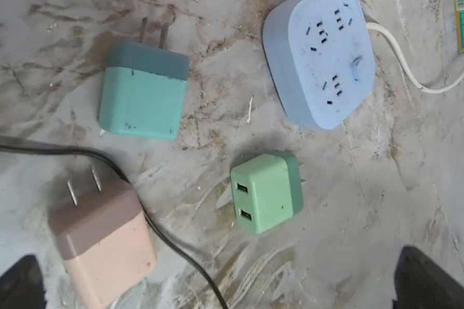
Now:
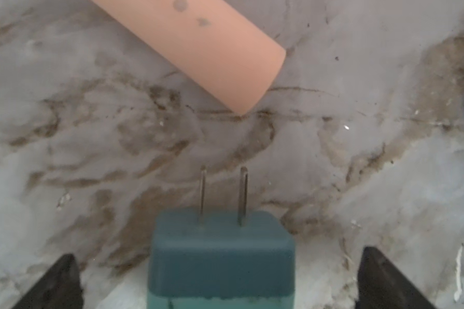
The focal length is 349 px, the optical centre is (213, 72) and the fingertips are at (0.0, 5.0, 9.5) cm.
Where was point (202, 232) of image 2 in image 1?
[145, 45]
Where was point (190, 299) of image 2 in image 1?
[141, 71]
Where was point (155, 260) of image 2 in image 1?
[122, 51]
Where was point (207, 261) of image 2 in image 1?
[150, 57]
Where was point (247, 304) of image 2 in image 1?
[167, 79]
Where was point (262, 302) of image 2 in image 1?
[174, 80]
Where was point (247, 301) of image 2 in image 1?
[167, 78]
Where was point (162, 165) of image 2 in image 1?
[114, 20]
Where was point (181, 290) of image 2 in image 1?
[137, 66]
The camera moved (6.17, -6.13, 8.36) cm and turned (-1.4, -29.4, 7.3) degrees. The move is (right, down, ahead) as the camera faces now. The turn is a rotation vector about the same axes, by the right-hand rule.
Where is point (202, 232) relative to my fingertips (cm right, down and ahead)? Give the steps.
Same point in image 1: (145, 45)
Lens distortion: small
With the camera's turn undone = (145, 45) rotated by (1.4, 29.4, -7.3) degrees = (325, 33)
Disparity in y = 33 - 232 = -199 px
Pixels from centre = 33 - 72 = -39 px
Depth = (focal length * move down - pixels from centre * move ahead) / disparity = (349 * (-6.13) - (-39) * 8.36) / (-199) = (-2139.37 - (-326.04)) / (-199) = -1813.33 / (-199) = 9.1 cm
Right of the camera: about -0.3 cm
Down from the camera: about 3.9 cm
Offset = (right, down, depth) - fingertips = (-0.3, 3.9, 9.1) - (0.0, 5.0, 9.5) = (-0.3, -1.1, -0.4) cm
Between the fingers? maybe
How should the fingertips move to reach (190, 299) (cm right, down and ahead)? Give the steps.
Same point in image 1: (141, 71)
Lens distortion: small
With the camera's turn undone = (141, 71) rotated by (1.4, 29.4, -7.3) degrees = (324, 60)
Disparity in y = 60 - 299 = -239 px
Pixels from centre = 60 - 72 = -12 px
Depth = (focal length * move down - pixels from centre * move ahead) / disparity = (349 * (-6.13) - (-12) * 8.36) / (-239) = (-2139.37 - (-100.32)) / (-239) = -2039.05 / (-239) = 8.5 cm
Right of the camera: about -0.6 cm
Down from the camera: about 5.2 cm
Offset = (right, down, depth) - fingertips = (-0.6, 5.2, 8.5) - (0.0, 5.0, 9.5) = (-0.6, 0.2, -1.0) cm
Between the fingers? yes
